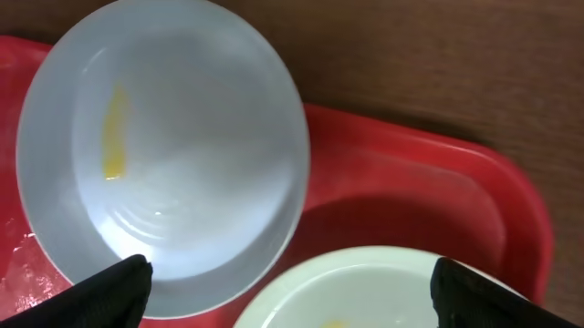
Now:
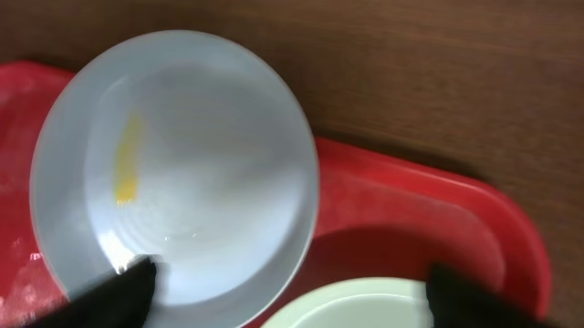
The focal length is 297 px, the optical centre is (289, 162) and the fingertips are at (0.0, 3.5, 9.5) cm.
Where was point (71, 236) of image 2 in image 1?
[62, 214]
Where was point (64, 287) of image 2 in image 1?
[58, 266]
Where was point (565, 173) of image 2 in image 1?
[571, 136]
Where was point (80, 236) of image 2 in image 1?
[71, 212]
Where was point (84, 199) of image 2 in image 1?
[73, 175]
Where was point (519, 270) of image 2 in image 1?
[521, 237]
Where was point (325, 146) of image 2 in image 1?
[319, 114]
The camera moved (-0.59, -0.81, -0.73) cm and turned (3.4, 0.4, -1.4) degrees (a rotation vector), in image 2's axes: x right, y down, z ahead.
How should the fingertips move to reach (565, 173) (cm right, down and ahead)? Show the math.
In image 1: (571, 136)
Lens distortion: small, but there's too little parallax to triangulate reliably
Depth ≈ 18.0 cm
Right of the camera ≈ 16.9 cm
Down from the camera ≈ 0.7 cm
Offset = (right, down, depth) - fingertips = (16.9, 0.7, 18.0) - (0.0, 3.5, 9.5) = (16.9, -2.8, 8.5) cm
If I closed now, would that point be between the fingertips? no
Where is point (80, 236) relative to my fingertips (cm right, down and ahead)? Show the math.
In image 1: (71, 212)
Lens distortion: small
With the camera's turn undone = (71, 212) rotated by (-3.4, -0.4, 1.4) degrees = (64, 225)
Parallax in x = 64 - 80 = -16 px
Pixels from centre = 64 - 289 = -225 px
Depth = (focal length × move right - pixels from centre × move ahead) / parallax = (297 × (-0.59) - (-225) × (-0.73)) / (-16) = (-175.23 - 164.25) / (-16) = -339.48 / (-16) = 21.2 cm
Right of the camera ≈ -15.1 cm
Down from the camera ≈ 5.3 cm
Offset = (right, down, depth) - fingertips = (-15.1, 5.3, 21.2) - (0.0, 3.5, 9.5) = (-15.1, 1.8, 11.7) cm
If I closed now, would that point be between the fingertips? no
